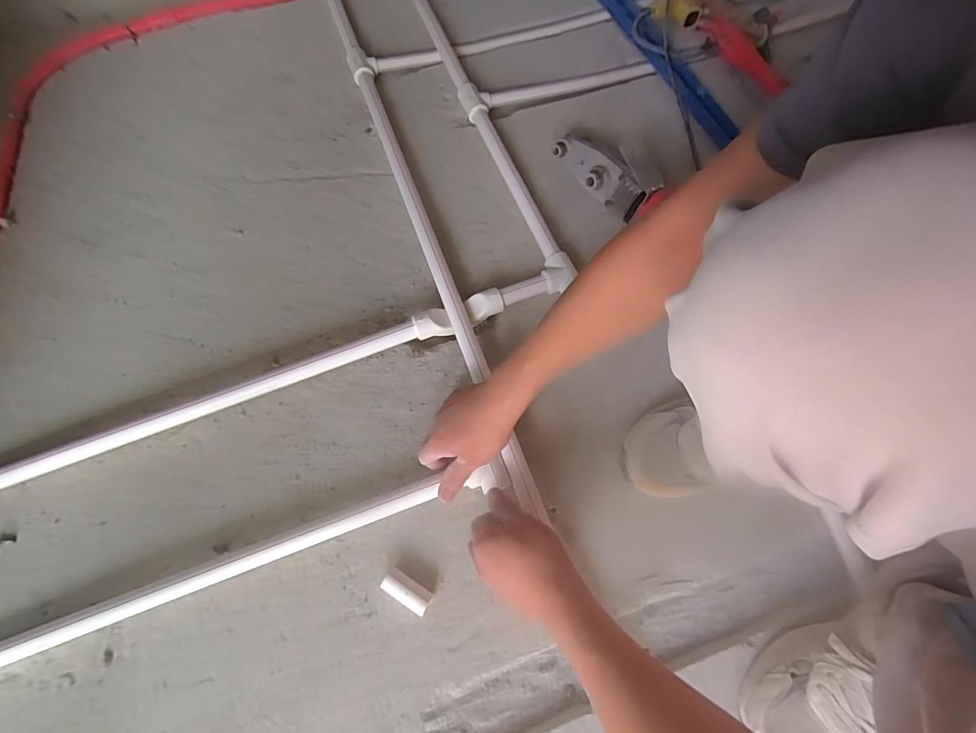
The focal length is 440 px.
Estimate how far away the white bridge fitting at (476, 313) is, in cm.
61.3
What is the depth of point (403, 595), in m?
0.49
